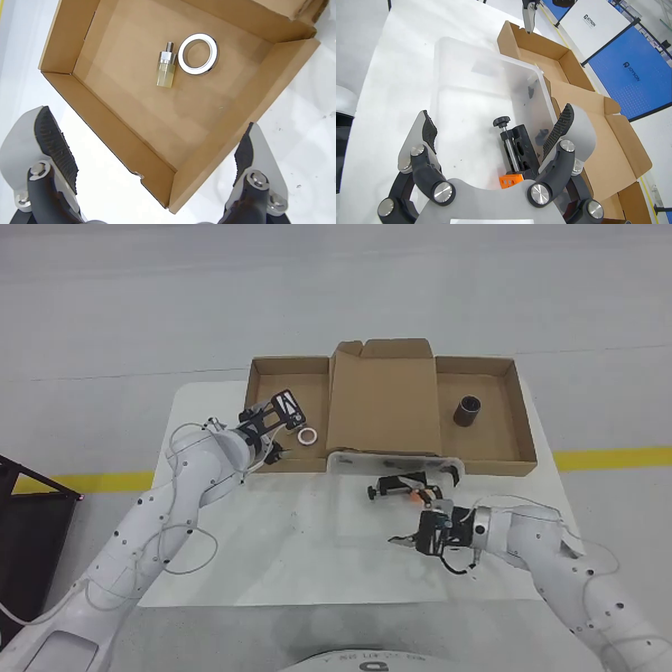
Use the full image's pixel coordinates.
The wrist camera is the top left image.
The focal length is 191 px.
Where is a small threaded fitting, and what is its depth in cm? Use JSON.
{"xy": [166, 67], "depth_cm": 25.5}
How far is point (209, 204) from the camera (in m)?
0.26
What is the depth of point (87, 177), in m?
0.39
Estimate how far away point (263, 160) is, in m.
0.09
